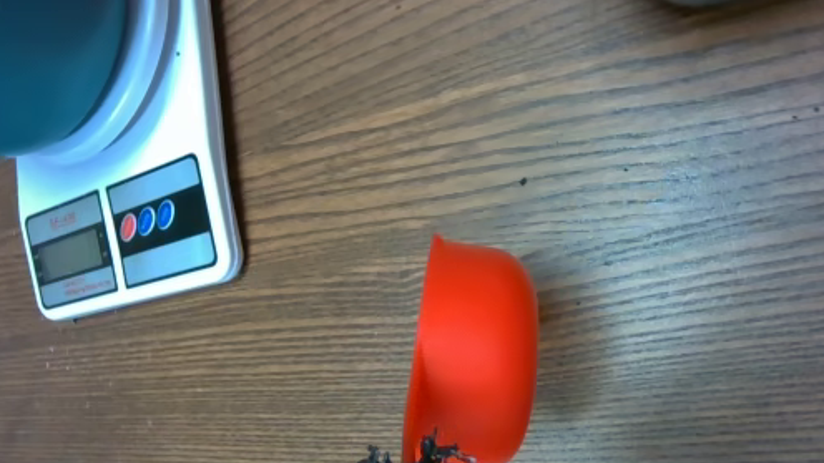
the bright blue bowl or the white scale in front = the bright blue bowl
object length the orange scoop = 52 mm
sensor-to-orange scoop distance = 126 mm
